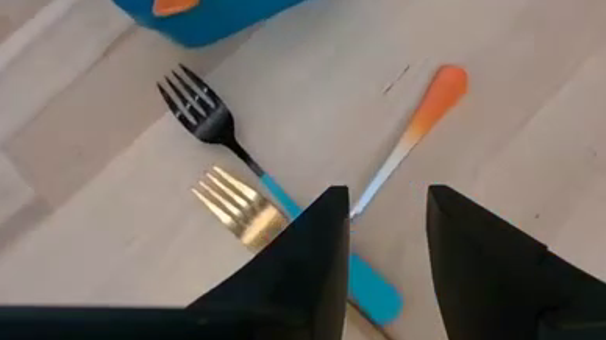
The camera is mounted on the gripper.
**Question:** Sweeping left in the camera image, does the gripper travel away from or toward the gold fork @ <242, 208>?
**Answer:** toward

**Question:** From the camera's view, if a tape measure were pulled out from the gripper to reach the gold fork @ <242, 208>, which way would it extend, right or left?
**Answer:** left

